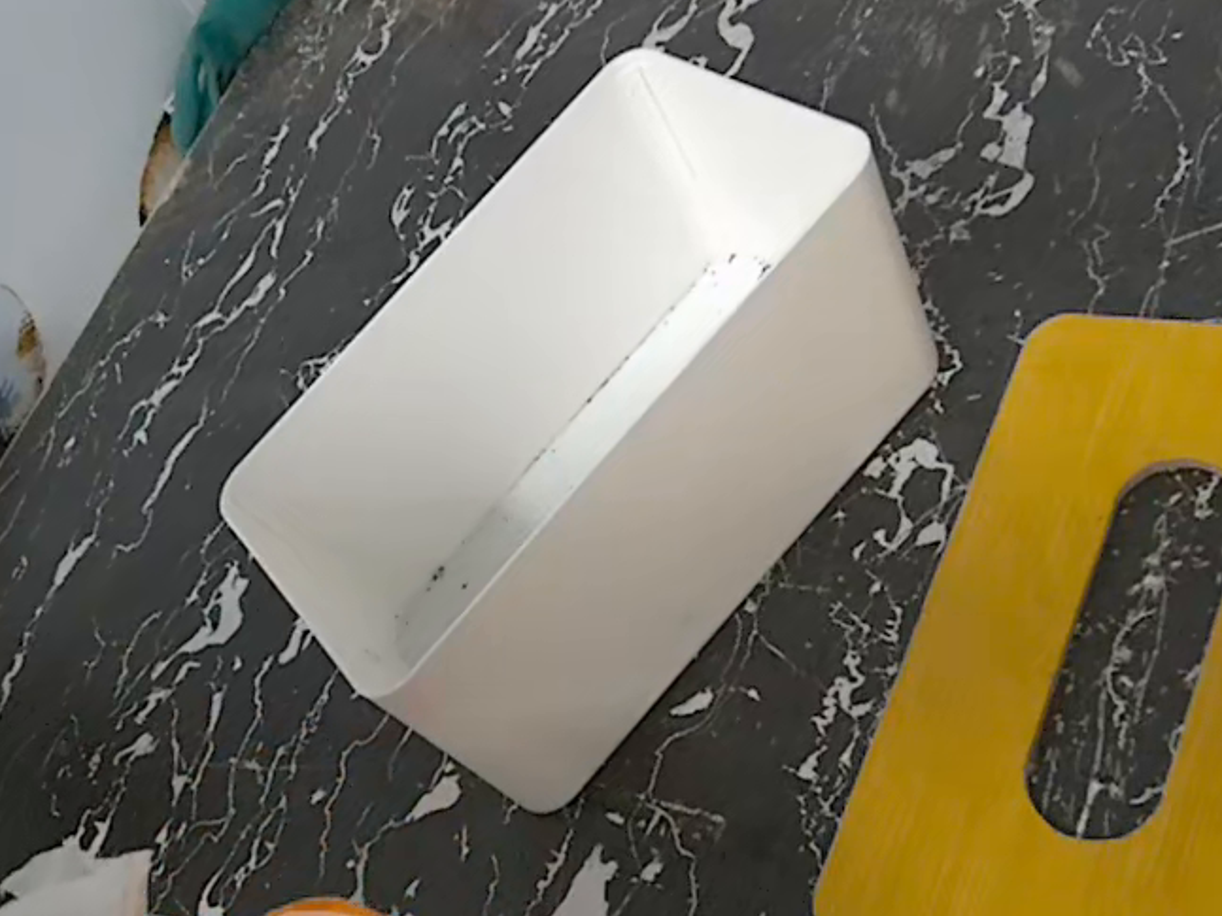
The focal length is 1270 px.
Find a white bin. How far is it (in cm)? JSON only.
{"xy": [656, 420], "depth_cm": 36.4}
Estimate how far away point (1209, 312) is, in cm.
40.3
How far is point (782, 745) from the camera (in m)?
0.398
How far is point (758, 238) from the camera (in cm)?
48.6
